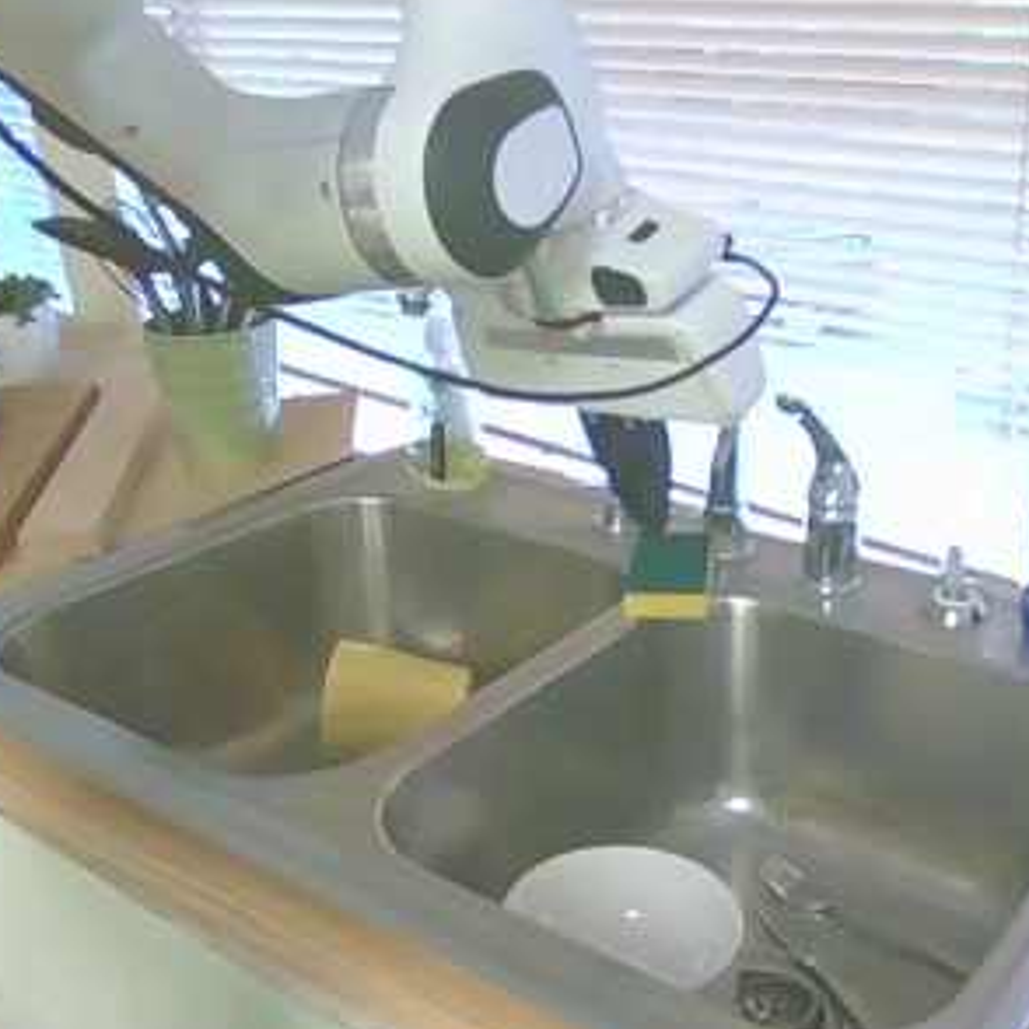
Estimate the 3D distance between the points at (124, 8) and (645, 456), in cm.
40.0
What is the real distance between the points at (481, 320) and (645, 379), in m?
0.116
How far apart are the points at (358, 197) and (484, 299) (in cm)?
18.2
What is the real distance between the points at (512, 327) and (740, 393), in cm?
15.0
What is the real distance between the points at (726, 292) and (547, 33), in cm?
15.6
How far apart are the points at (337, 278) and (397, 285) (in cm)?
3.0
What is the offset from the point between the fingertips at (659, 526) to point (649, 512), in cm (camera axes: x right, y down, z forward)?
-0.6, -0.8, -2.2
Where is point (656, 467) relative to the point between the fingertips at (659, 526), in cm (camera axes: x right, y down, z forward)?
-0.2, -3.4, -3.9
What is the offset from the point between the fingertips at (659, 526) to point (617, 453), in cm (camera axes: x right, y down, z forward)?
-2.5, -4.2, -4.1
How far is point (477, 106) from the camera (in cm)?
60.0
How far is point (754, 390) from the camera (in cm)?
73.9
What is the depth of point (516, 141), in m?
0.612
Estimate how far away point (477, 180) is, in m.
0.597
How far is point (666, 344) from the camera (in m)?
0.729
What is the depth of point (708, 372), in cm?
71.5
